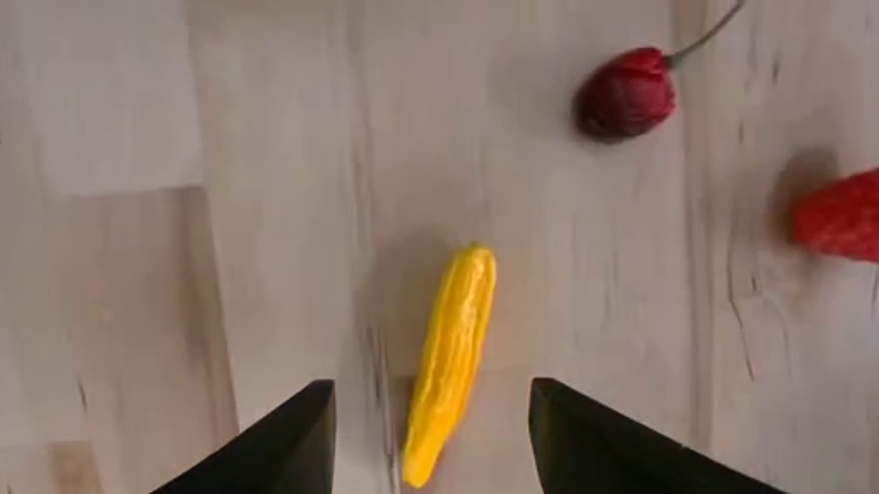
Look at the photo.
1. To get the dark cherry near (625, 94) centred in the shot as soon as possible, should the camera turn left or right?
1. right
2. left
1
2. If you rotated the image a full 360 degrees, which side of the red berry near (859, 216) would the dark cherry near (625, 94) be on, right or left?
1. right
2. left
2
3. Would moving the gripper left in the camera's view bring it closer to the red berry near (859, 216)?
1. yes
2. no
2
